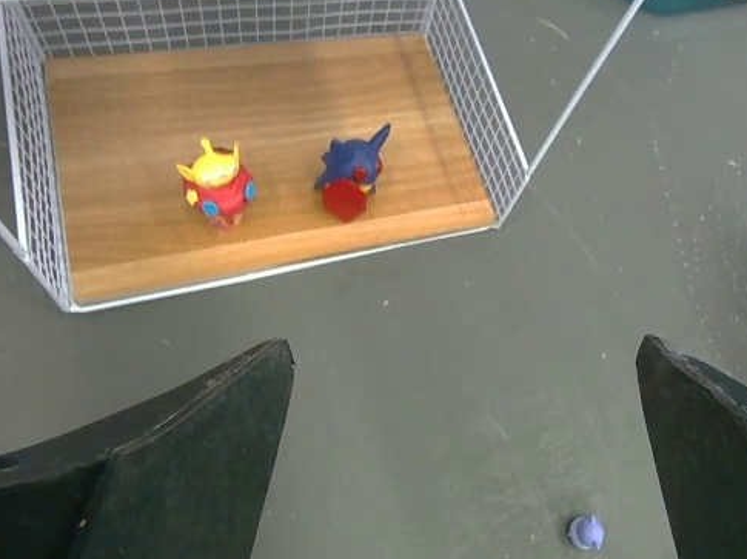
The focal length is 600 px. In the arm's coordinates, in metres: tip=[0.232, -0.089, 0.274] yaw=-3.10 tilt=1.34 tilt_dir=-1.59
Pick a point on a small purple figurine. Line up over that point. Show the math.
Small purple figurine: pixel (584, 530)
Going straight down, the gripper lands at: (364, 488)
Gap right in the picture ≈ 0.139 m
Gap up in the picture ≈ -0.023 m
Picture right, in the arm's axes = (cos(yaw), sin(yaw)) = (cos(-3.10), sin(-3.10)) = (-0.999, -0.042)
Picture up, in the arm's axes = (-sin(yaw), cos(yaw)) = (0.042, -0.999)
Move = gap right × picture right + gap up × picture up = 0.139 × (-0.999, -0.042) + (-0.023) × (0.042, -0.999) = (-0.140, 0.017) m
New position = tip + move = (0.232, -0.089) + (-0.140, 0.017) = (0.092, -0.072) m
Length of the move = √((-0.140)² + 0.017²) = 0.141 m
Lined up before the move (within 0.02 m)? 0.141 ≥ 0.02, so no
